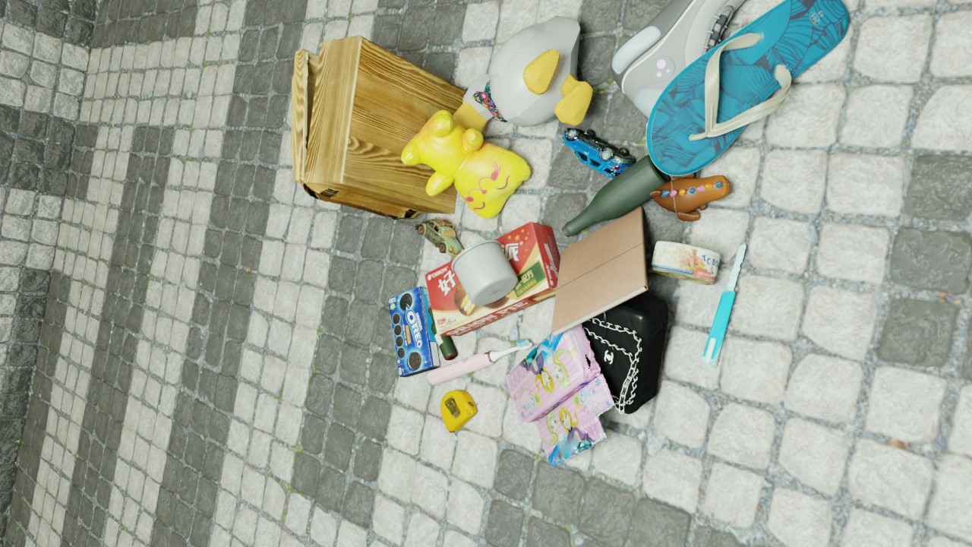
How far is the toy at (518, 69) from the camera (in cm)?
110.3
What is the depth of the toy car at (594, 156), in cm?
104.7
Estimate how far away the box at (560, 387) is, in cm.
99.8
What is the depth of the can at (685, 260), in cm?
92.7
